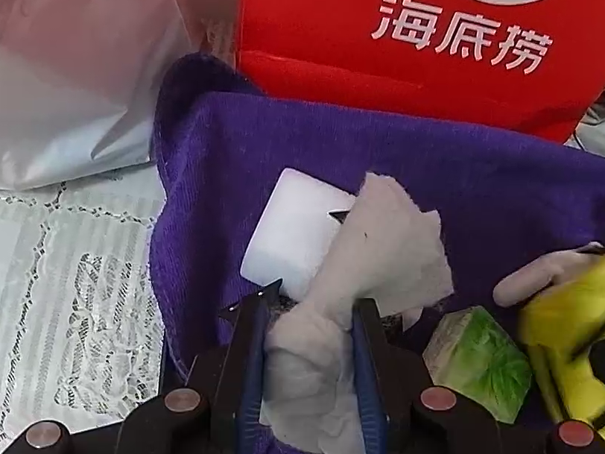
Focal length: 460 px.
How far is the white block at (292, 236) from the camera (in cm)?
20.5
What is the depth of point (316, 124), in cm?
23.6
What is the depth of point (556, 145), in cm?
26.3
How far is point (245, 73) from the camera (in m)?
0.243
